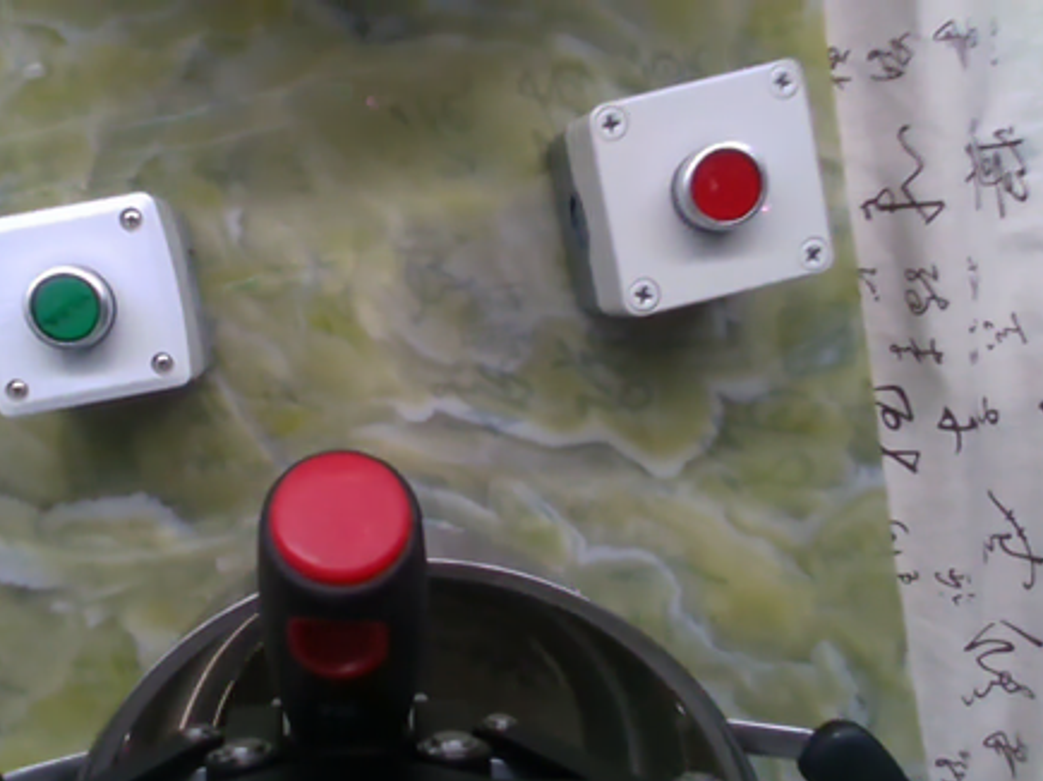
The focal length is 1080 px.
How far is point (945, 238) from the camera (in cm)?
44.0
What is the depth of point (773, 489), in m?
0.47
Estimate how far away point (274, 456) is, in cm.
46.6
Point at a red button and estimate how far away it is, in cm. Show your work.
Position in the image: (720, 176)
Opposite edges: (682, 207), (759, 168)
Size in the image = √((759 − 682)² + (207 − 168)²) = 86 px
Physical size ≈ 2.8 cm
Distance from the camera = focal length × physical size / size in the image = 1080 × 2.8 / 86 = 35.2 cm
